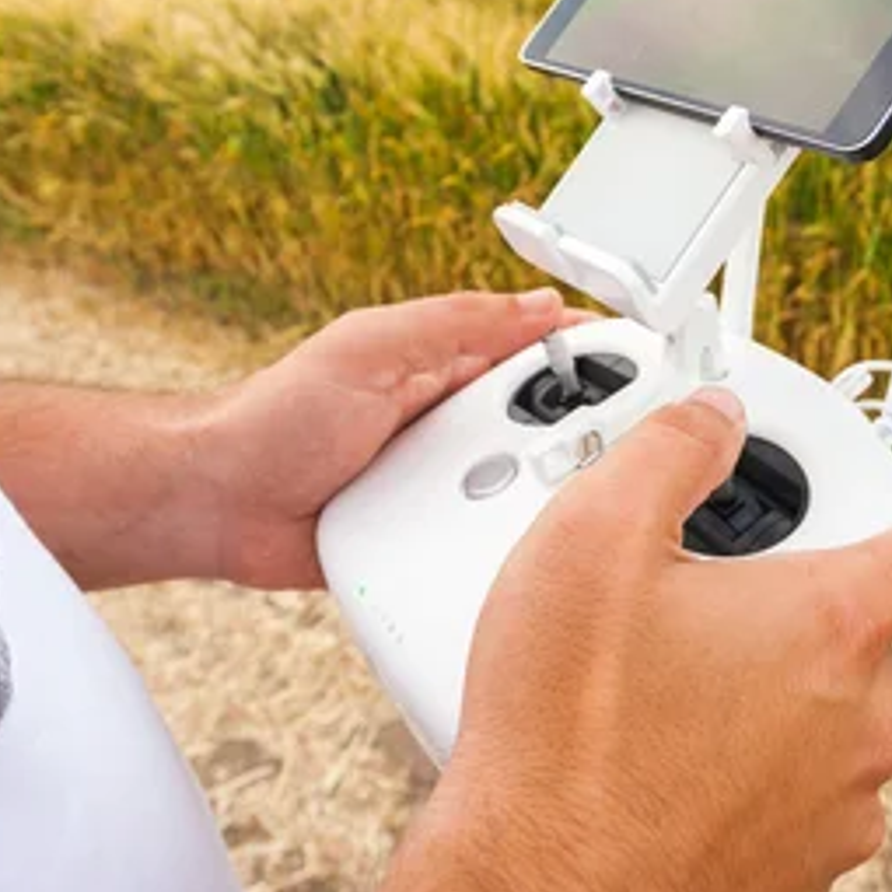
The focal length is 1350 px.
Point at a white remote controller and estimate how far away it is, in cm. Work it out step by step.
Position in the image: (543, 442)
Edge pixels: (327, 575), (851, 407)
Size in the image = √((851 − 327)² + (575 − 407)²) = 550 px
True size ≈ 16.1 cm
Depth = focal length × true size ÷ size in the image = 1350 × 16.1 ÷ 550 = 39.5 cm
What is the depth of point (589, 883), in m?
0.26
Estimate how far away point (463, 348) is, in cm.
48.2
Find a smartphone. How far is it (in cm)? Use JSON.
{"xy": [781, 8], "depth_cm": 38.2}
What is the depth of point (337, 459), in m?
0.45
